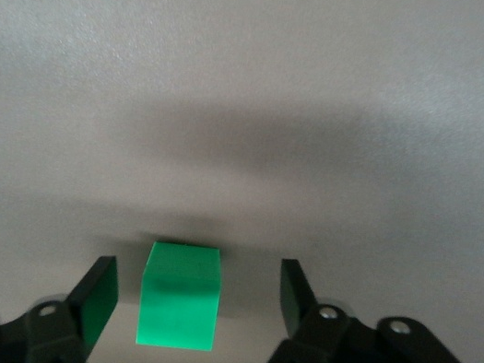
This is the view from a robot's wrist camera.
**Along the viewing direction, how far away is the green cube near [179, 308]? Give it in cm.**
It's 14.6 cm away.

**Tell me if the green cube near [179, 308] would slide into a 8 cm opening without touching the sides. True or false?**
true

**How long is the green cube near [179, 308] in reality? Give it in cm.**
Somewhere around 4.7 cm.

